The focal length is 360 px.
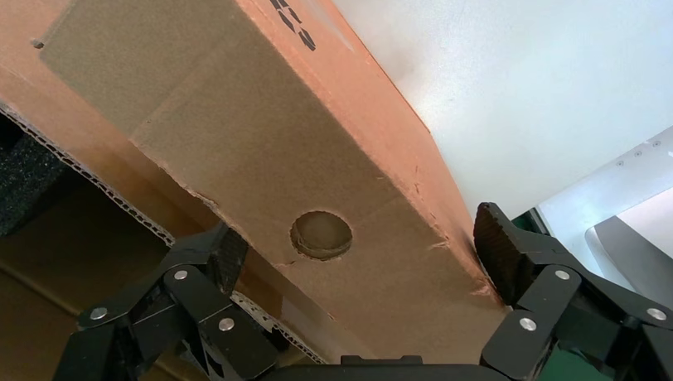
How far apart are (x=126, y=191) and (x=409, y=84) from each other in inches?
9.44

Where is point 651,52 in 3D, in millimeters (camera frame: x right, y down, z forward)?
(271, -119, 314)

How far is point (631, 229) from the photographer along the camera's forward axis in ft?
2.418

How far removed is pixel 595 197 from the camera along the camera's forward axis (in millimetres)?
757

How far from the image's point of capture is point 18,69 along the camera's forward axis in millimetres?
146

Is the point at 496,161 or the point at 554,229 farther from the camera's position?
the point at 554,229

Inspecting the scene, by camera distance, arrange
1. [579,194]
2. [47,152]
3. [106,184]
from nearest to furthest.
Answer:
[106,184] < [47,152] < [579,194]

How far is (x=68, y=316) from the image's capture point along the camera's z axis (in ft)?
1.185

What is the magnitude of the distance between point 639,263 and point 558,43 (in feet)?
2.036

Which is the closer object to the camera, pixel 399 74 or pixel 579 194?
pixel 399 74

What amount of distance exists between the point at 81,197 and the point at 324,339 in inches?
13.93

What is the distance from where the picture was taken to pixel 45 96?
0.149m

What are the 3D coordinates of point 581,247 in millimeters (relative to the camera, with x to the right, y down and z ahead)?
(556, 129, 818)

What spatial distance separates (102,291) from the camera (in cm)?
39.2

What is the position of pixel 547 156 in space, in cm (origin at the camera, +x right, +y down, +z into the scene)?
(21.0, -3.3, 35.9)

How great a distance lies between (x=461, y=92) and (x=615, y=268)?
65.8 centimetres

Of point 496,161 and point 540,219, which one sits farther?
point 540,219

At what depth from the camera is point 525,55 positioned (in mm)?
308

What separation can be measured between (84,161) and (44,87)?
0.037 meters

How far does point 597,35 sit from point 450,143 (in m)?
0.145

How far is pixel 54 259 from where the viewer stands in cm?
37.1

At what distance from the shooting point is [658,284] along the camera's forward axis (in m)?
0.671

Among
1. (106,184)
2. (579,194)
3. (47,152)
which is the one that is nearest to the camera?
(106,184)
